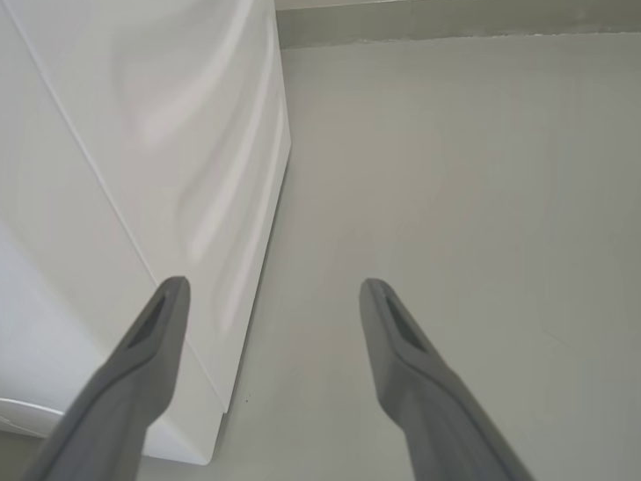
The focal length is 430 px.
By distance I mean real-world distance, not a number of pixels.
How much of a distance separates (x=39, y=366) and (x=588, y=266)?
20.17 inches

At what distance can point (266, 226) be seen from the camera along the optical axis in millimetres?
522

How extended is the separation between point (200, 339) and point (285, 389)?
0.453 ft

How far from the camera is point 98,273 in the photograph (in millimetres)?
178

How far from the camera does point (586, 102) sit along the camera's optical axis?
705 mm

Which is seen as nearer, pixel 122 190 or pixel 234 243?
pixel 122 190

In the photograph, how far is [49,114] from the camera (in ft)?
0.47

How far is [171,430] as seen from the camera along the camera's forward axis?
264 millimetres

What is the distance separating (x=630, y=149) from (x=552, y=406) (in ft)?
1.34

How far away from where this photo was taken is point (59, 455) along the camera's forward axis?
5.7cm

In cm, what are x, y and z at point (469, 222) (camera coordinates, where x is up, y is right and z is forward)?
(2.1, 17.8, 54.7)

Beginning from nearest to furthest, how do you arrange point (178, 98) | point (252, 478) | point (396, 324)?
1. point (396, 324)
2. point (178, 98)
3. point (252, 478)

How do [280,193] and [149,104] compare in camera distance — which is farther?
[280,193]

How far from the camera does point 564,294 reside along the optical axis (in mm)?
464

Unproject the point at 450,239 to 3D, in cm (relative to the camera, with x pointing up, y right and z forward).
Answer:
(0.0, 15.2, 53.1)

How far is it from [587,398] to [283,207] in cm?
38.6

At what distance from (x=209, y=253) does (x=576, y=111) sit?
625 mm

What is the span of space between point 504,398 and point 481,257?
169 mm

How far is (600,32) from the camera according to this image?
84.0 cm

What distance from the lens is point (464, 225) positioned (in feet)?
1.79

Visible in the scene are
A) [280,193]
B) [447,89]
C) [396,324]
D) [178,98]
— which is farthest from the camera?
[447,89]

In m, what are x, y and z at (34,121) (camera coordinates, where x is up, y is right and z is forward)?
(0.041, -0.098, 0.138)

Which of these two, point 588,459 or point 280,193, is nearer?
point 588,459
